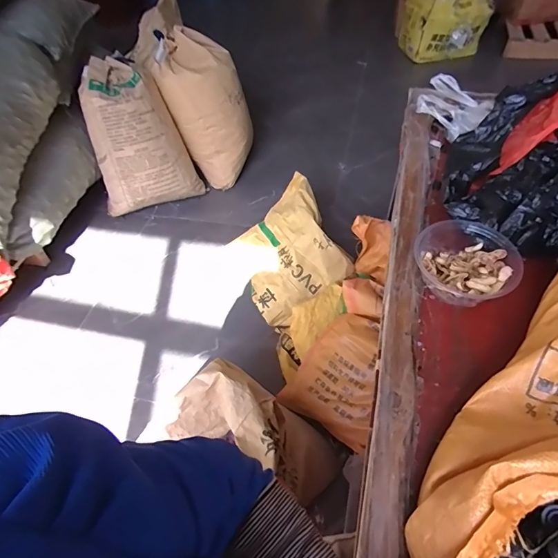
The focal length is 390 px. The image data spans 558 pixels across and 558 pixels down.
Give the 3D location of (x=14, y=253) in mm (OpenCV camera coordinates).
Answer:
(-997, -98, 1457)

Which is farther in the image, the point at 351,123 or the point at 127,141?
the point at 351,123

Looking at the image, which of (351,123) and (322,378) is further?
(351,123)

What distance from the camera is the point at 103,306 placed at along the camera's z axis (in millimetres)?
1422

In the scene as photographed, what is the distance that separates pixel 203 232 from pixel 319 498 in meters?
1.17

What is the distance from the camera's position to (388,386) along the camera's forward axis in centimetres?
46.4

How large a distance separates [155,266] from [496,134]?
4.807 ft

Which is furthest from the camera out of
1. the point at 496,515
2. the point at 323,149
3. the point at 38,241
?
the point at 323,149

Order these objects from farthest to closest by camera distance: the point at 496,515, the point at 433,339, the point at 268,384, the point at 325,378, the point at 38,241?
the point at 38,241 > the point at 268,384 > the point at 325,378 > the point at 433,339 > the point at 496,515

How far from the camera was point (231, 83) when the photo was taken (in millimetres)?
1558

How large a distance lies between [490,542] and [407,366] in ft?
0.66

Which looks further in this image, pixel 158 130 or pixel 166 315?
pixel 158 130

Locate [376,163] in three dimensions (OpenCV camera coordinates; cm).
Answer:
(46.9, -55.9, 186.4)

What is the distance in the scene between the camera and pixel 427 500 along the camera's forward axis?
0.36 metres

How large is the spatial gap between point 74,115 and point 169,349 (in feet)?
3.57

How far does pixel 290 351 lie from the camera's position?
1.16 meters

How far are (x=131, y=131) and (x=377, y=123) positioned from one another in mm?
1195

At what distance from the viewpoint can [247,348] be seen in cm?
129.1

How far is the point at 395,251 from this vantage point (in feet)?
1.95

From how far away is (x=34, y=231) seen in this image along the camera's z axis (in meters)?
1.46

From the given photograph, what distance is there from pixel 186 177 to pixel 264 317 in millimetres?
797

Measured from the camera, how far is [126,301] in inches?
67.43

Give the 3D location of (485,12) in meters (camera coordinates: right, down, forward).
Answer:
(1.208, -1.559, 2.255)
